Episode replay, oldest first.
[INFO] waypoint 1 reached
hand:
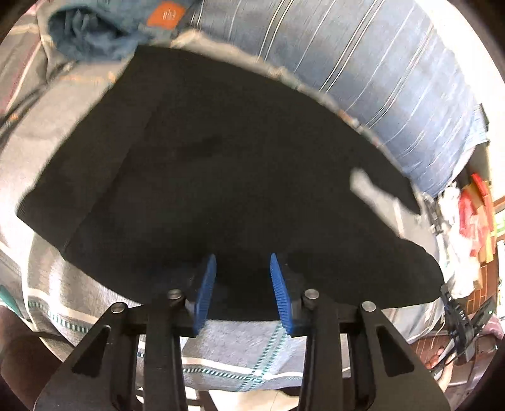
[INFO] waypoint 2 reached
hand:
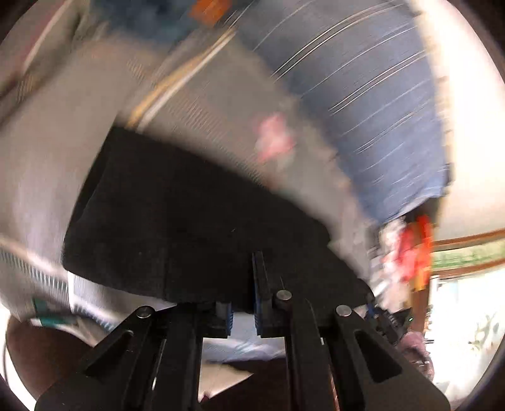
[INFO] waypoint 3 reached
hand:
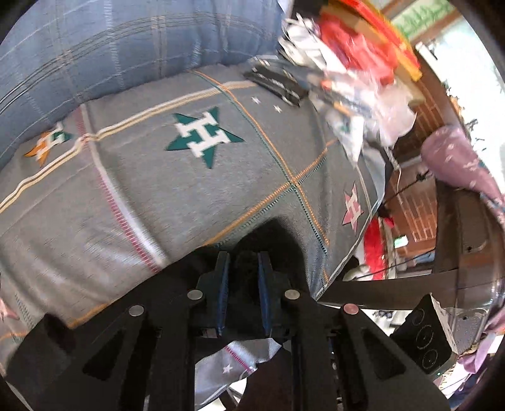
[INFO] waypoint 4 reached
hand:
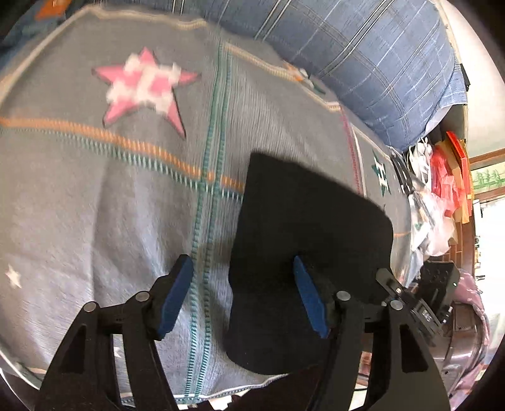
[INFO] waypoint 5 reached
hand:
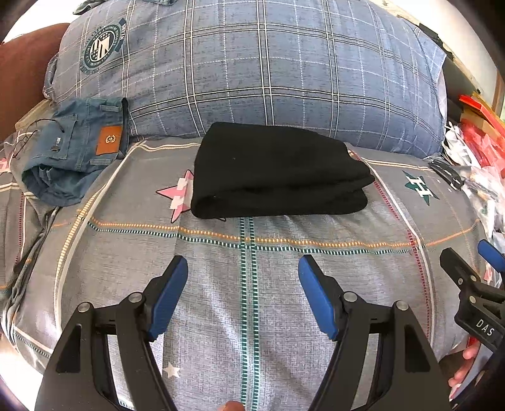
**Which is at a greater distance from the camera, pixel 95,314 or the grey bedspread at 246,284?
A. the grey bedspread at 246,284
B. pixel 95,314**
A

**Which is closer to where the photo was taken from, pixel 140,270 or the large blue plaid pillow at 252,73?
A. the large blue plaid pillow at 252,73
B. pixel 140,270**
B

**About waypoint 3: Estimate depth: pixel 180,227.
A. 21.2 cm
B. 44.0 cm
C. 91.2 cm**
A

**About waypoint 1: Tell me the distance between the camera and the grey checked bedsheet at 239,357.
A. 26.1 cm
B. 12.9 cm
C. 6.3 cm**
B

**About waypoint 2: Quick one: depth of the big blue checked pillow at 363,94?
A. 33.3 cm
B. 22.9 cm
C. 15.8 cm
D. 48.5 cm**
A

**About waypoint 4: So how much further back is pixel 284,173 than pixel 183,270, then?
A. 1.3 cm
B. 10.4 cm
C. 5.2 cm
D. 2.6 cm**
C

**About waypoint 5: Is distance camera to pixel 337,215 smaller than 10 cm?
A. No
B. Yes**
A

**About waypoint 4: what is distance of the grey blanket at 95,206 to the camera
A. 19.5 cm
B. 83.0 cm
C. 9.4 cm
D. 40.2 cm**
C

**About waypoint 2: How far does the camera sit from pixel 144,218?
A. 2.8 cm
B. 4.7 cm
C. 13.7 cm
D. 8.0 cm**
C

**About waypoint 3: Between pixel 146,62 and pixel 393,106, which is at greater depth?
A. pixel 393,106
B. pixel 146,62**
A

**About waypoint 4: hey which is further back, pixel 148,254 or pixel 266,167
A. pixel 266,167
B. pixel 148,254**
A

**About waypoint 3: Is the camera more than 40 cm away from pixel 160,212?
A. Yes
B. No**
B

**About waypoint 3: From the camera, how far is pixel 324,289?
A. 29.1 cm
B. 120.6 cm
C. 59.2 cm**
A

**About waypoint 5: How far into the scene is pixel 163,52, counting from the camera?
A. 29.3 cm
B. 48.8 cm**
A

